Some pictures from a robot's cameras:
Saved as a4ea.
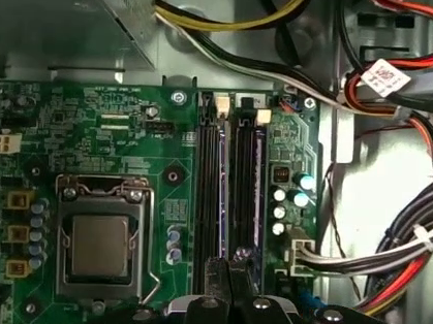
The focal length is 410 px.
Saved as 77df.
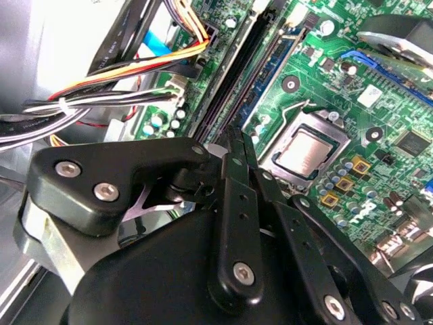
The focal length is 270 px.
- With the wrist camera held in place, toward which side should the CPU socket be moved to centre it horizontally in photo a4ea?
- right
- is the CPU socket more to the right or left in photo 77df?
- right
